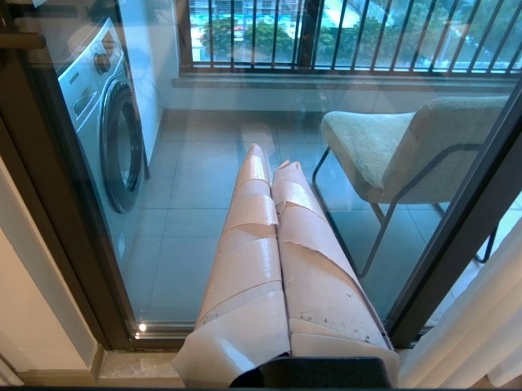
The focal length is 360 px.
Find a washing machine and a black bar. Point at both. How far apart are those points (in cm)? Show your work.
Washing machine: at (95, 81), depth ≈ 58.5 cm
Black bar: at (506, 34), depth ≈ 54.0 cm
Difference in the image plane ≈ 64.9 cm
Depth difference = 58.5 − 54.0 = 4.5 cm
Straight-line distance = √(difference in the image plane² + depth difference²) = √(64.9² + 4.5²) = 65.1 cm
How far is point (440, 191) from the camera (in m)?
0.753
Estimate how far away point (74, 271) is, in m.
0.843
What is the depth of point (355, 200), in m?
0.776
